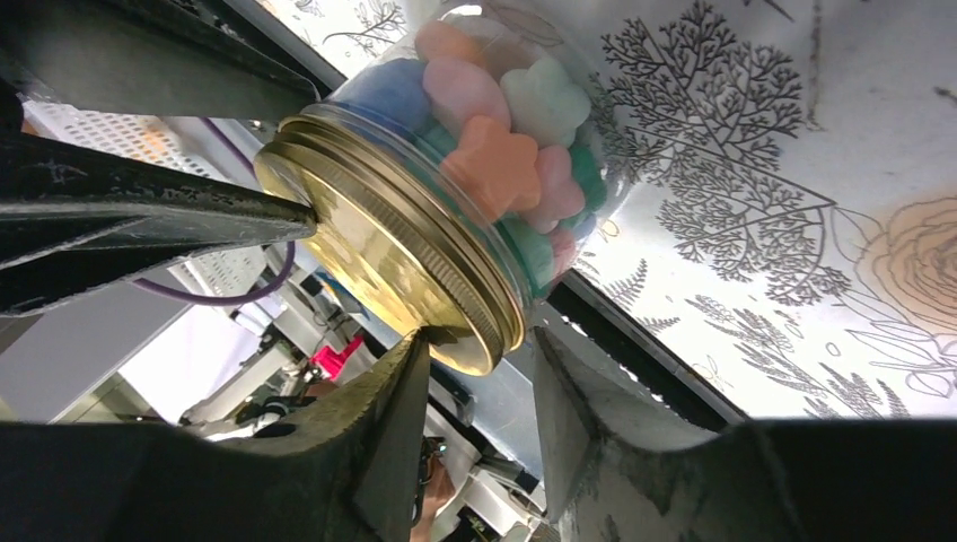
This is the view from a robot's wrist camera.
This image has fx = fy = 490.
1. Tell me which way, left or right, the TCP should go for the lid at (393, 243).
Left.
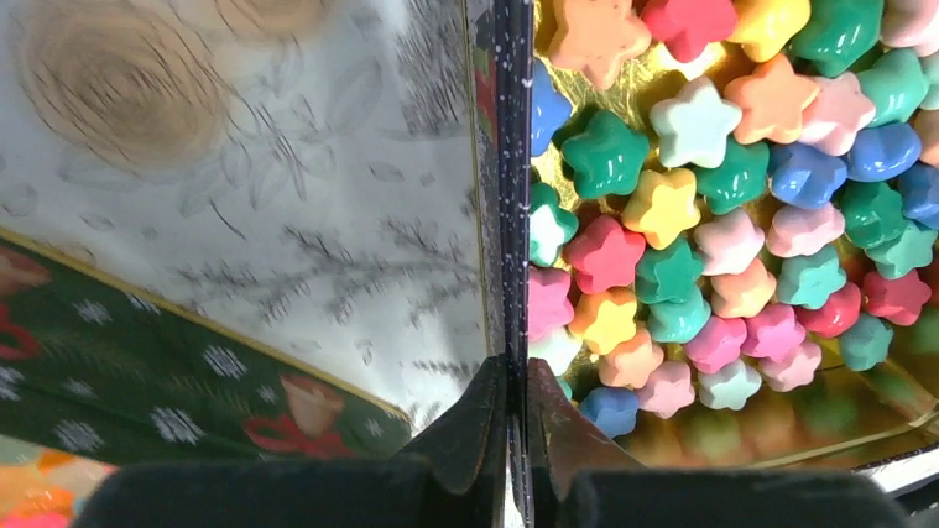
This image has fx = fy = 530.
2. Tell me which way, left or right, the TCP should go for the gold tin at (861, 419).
Right.
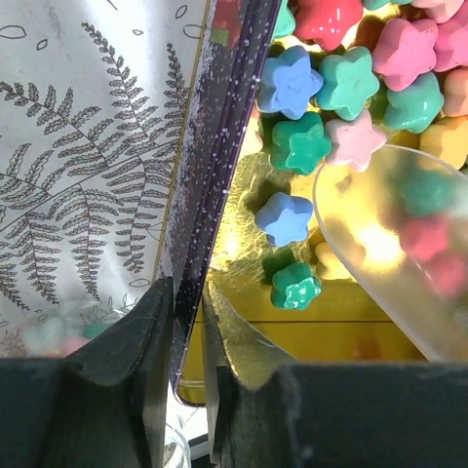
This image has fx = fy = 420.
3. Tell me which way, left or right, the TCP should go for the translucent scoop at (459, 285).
Right.
